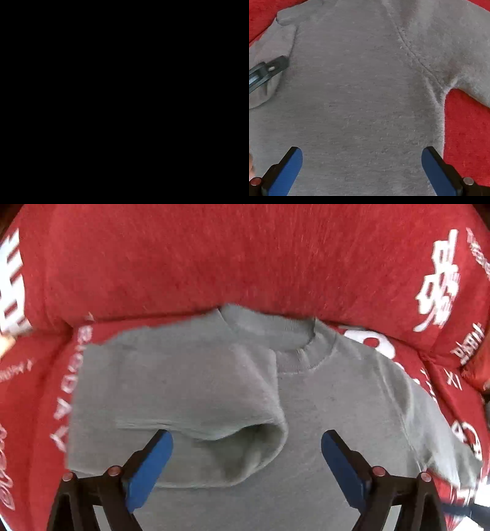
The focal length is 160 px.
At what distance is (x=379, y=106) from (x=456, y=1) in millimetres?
190

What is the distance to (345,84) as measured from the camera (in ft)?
0.65

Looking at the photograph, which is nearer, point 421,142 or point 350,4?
point 421,142

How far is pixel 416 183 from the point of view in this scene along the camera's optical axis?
15.2cm

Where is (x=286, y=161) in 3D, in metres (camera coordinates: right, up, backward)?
(-0.054, -0.041, -0.086)

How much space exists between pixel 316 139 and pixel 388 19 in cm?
19.0

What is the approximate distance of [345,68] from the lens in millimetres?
202

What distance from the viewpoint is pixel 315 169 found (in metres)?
0.19

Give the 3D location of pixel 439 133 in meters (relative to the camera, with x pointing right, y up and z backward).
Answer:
(0.075, -0.037, -0.152)

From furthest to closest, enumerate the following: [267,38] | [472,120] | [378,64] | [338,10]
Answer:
[267,38] > [338,10] > [378,64] > [472,120]

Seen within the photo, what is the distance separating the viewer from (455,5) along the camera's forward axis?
0.17 metres

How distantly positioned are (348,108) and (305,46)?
0.444 feet

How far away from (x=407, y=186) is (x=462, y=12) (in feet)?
0.77

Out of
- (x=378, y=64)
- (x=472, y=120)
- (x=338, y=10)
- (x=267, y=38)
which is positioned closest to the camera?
(x=472, y=120)

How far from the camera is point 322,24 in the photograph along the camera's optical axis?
9.08 inches

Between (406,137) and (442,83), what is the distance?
0.07 meters

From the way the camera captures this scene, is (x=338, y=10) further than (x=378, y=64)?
Yes

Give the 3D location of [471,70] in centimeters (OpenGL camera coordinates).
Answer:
(11.7, 3.2, -15.0)

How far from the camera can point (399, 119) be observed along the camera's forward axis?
0.17 m

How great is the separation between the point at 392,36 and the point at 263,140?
11.20 inches

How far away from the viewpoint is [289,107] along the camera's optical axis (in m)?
0.22

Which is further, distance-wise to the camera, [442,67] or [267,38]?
[267,38]

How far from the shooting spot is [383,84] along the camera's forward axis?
7.17 inches
